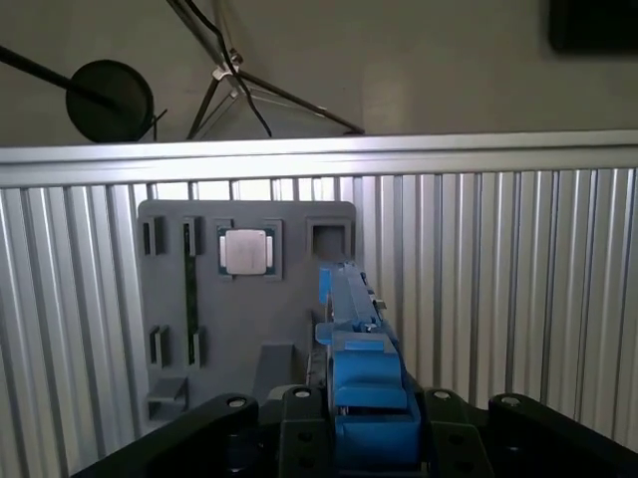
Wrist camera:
Q1. How far is the surface at (397, 333) from me, looking through this camera, in cm? Return JSON.
A1. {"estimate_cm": 39.9}

Q2. I'd like to know which is nearer the camera: the surface at (527, 181) or the surface at (445, 15). Return JSON.
A2. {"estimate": "surface at (527, 181)"}

Q3. What's the camera's distance to the surface at (488, 58), in cm? Return JSON.
A3. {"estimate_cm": 114.9}

Q4. checking depth order, the surface at (565, 343) or the surface at (230, 74) nearer the camera? Return JSON.
A4. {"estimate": "surface at (565, 343)"}

Q5. distance camera the surface at (529, 51)
Give it in cm. Return JSON.
A5. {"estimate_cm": 115.4}

